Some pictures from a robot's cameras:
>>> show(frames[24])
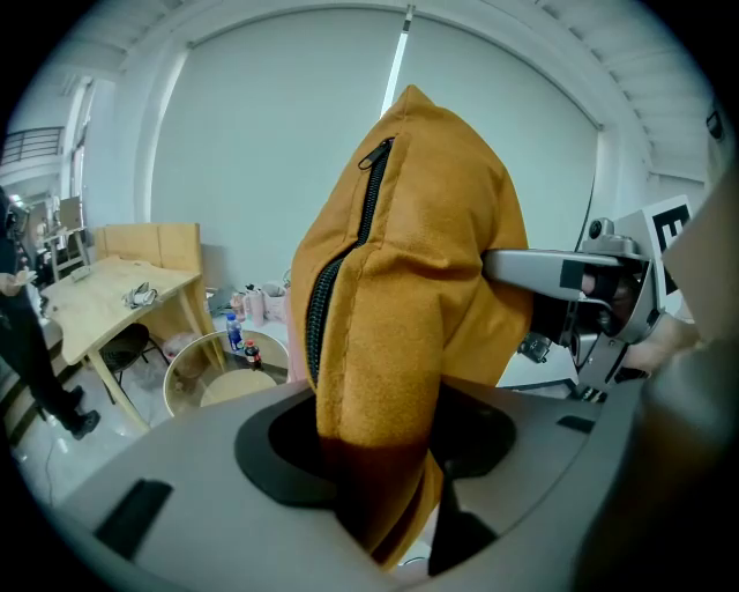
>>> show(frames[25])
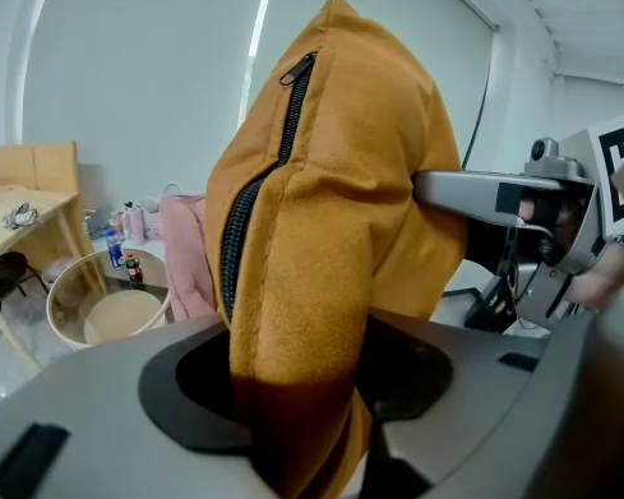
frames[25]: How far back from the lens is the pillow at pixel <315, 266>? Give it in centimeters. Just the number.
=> 8.3
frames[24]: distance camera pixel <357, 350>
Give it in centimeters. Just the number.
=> 7.5
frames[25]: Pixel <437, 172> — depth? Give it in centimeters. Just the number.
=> 12.6
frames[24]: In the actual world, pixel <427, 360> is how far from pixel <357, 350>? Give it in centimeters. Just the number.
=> 3.5
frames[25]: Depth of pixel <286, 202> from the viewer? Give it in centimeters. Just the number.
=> 8.1
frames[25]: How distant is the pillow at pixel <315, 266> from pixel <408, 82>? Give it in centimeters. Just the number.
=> 14.3
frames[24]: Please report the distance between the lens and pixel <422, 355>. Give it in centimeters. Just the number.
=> 7.9
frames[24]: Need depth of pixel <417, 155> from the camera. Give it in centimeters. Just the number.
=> 10.1
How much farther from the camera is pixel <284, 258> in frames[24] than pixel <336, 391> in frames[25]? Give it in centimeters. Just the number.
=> 90.4
